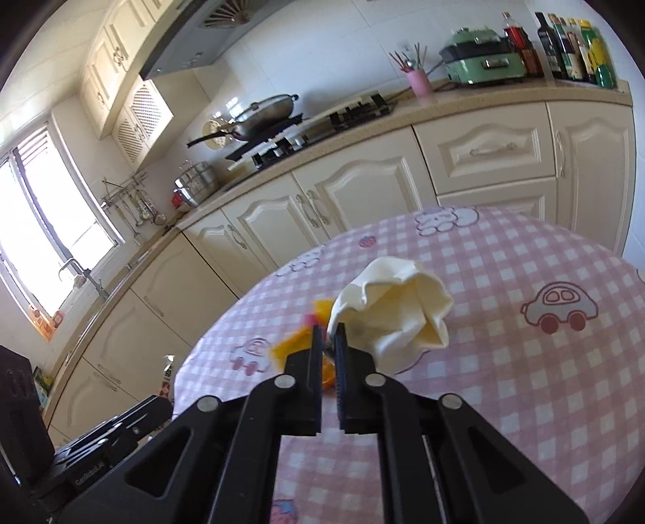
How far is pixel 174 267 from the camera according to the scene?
3.741ft

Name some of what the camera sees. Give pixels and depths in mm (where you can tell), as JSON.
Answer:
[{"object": "wrapper", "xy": [290, 347]}, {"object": "tissue", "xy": [395, 315], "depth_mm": 134}]

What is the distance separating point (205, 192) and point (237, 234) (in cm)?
61.0

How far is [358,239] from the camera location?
1.064 feet

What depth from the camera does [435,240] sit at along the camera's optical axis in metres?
0.25

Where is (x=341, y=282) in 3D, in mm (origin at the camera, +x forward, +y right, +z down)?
(277, 18, 15)

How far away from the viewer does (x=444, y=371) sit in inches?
5.81

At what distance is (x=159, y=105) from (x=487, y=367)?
5.392ft

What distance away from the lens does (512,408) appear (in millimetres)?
100

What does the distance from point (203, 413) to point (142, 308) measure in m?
1.24

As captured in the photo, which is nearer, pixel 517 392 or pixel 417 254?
pixel 517 392

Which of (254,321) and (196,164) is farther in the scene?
(196,164)

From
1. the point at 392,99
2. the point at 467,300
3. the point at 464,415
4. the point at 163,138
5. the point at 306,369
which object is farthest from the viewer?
the point at 163,138

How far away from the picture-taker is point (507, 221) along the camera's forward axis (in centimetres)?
20.9

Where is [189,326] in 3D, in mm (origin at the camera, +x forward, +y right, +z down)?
(1176, -730, 305)

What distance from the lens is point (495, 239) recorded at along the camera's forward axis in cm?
20.3

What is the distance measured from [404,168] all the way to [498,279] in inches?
21.66

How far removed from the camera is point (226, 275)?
135.9cm
